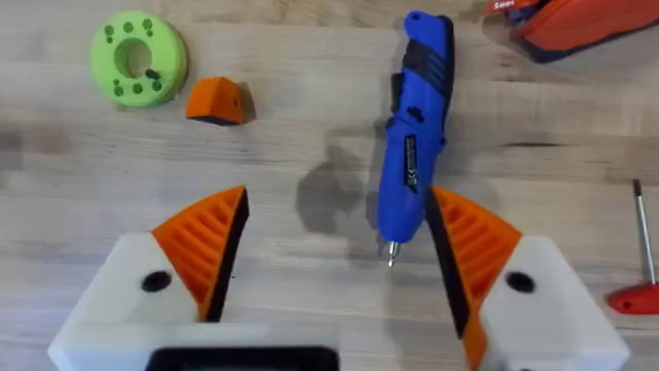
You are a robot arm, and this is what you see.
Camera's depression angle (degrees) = 83
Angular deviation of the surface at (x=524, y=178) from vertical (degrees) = 90
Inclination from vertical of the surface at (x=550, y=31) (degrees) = 14
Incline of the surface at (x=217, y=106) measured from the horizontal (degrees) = 86
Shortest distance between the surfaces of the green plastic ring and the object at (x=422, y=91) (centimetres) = 20
